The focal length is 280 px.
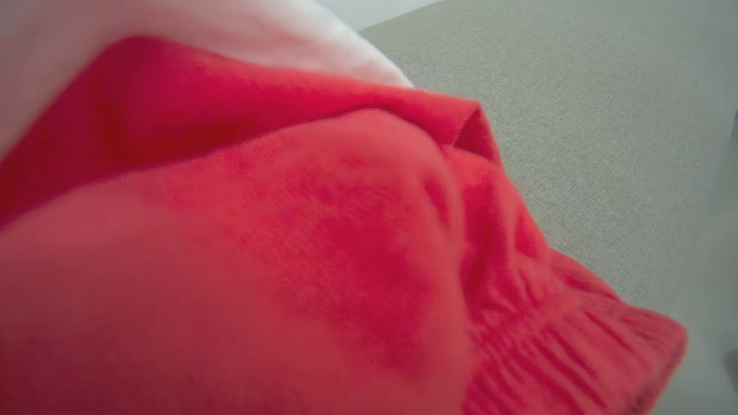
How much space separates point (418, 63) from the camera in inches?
10.07
